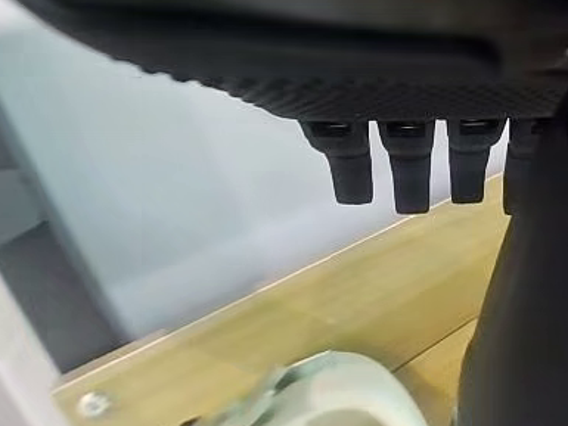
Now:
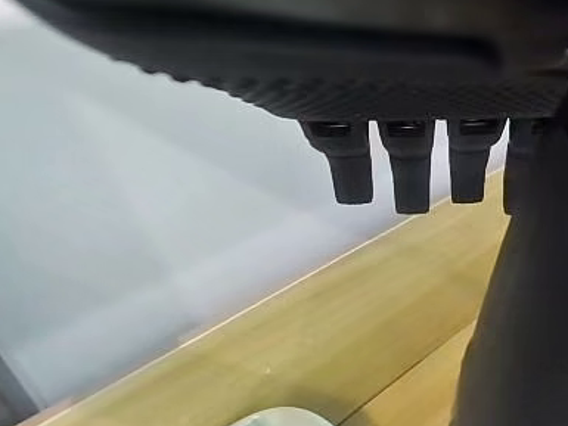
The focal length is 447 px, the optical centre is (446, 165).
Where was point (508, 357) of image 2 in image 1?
on the gripper
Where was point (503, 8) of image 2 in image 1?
on the gripper
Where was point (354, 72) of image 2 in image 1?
on the gripper
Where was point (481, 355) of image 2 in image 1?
on the gripper
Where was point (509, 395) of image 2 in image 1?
on the gripper
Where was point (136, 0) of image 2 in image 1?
on the gripper
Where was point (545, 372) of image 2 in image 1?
on the gripper
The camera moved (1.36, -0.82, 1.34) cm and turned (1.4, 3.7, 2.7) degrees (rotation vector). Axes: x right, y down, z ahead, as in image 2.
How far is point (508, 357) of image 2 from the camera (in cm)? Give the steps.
Match in image 1: it moves with the camera, so can't triangulate
Depth by eye ≈ 6.8 cm
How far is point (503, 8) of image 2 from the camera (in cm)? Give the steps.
Match in image 1: it moves with the camera, so can't triangulate
Depth by eye ≈ 5.5 cm
